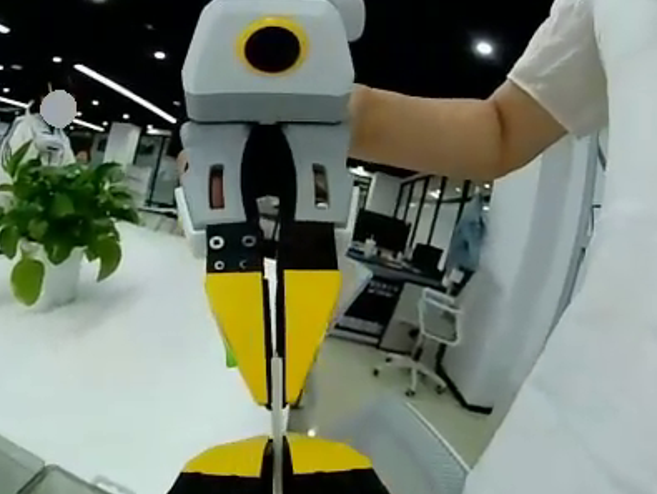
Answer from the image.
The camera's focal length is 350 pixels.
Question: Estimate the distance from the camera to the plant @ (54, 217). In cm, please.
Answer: About 48.0 centimeters

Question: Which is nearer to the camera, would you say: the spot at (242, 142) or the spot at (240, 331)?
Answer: The spot at (240, 331)

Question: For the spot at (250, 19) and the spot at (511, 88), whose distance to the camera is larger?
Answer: The spot at (511, 88)

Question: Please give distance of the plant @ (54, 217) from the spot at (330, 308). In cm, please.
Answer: About 60.5 centimeters

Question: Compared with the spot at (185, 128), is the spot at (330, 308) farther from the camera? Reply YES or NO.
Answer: NO

